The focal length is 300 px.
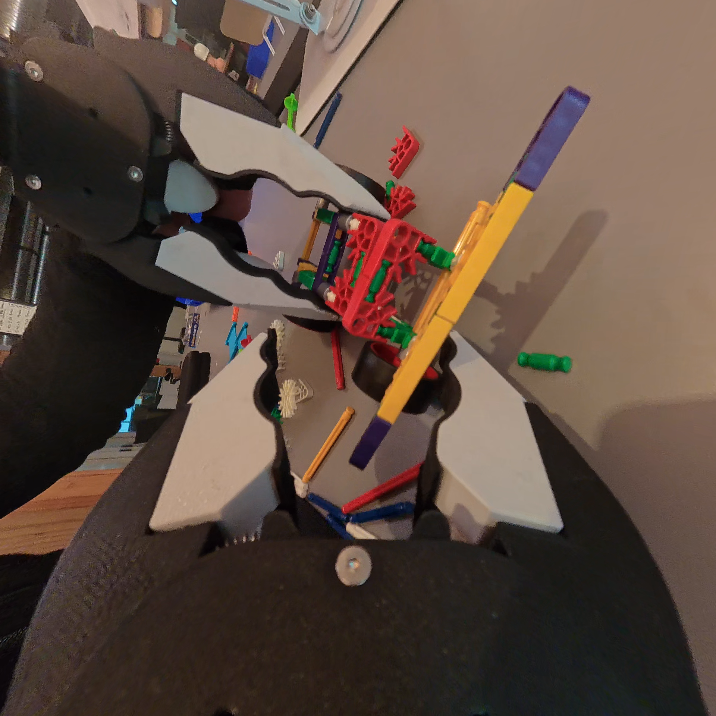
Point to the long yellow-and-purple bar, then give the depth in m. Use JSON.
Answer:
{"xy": [476, 263], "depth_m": 0.080}

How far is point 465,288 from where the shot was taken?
82 millimetres

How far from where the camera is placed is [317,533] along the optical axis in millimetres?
211

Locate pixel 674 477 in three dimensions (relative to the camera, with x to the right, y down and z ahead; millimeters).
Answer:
(92, 35, 87)

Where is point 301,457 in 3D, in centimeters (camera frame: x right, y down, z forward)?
(-5.0, 8.9, 26.9)

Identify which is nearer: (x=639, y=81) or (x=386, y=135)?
(x=639, y=81)

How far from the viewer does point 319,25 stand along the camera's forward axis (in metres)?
0.36

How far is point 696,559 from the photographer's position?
8.2 centimetres

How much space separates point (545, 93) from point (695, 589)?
0.614ft

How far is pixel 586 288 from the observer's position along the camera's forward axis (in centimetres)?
11.1

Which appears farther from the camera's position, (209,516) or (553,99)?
(553,99)

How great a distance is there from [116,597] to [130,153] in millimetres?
159

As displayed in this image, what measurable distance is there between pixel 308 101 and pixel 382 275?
1.239 ft

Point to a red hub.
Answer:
(387, 371)

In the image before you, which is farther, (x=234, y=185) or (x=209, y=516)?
(x=234, y=185)

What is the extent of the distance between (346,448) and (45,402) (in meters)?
0.27

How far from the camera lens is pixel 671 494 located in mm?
87

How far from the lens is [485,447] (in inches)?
2.95

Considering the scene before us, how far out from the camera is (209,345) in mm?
705
